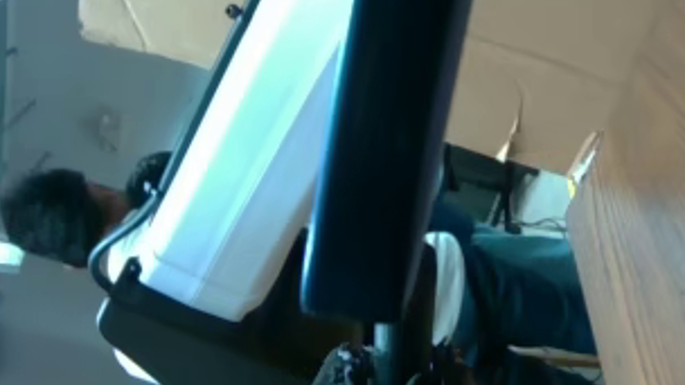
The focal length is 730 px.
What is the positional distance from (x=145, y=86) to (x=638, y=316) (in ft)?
12.029

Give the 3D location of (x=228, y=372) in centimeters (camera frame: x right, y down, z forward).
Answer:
(-4.7, 7.5, 32.4)

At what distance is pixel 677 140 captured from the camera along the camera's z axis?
67.1cm

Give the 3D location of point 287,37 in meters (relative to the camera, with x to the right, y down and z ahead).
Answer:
(-0.018, -0.054, 0.250)

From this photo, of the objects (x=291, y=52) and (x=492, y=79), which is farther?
(x=492, y=79)

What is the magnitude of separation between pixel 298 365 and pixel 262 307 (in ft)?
0.097

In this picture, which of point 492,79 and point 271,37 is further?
point 492,79

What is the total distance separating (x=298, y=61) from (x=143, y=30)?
632mm

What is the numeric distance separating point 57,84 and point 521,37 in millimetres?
3694

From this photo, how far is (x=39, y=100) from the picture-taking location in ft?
13.554

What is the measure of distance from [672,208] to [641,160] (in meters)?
0.099

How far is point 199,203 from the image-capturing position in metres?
0.297

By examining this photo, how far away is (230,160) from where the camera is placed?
0.935 ft

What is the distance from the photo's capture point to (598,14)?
31.38 inches

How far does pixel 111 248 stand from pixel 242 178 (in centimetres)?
7.9

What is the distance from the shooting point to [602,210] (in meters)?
0.804

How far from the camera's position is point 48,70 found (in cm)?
401.8

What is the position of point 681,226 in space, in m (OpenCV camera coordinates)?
(0.301, 0.030, 0.626)

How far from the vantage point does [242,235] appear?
0.993 ft

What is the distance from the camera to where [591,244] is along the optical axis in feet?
2.659
